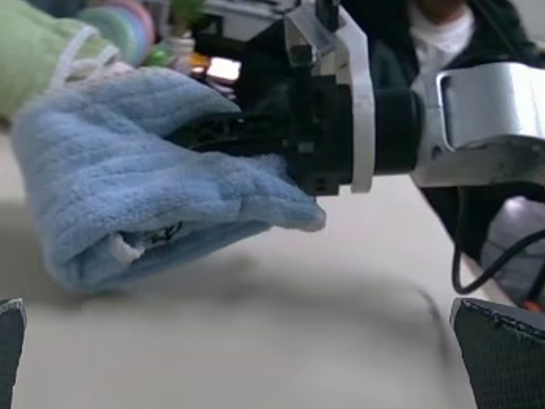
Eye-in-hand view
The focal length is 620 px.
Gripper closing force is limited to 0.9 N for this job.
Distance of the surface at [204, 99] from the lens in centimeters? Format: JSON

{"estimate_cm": 36.3}

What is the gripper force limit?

The gripper closing force limit is 0.9 N.

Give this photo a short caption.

A robot arm grips a folded cloth above a pale tabletop.

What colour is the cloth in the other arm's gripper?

The cloth is light blue.

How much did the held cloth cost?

I can't tell the price of the cloth from a photo.

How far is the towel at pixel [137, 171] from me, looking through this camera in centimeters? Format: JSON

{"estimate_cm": 31.3}

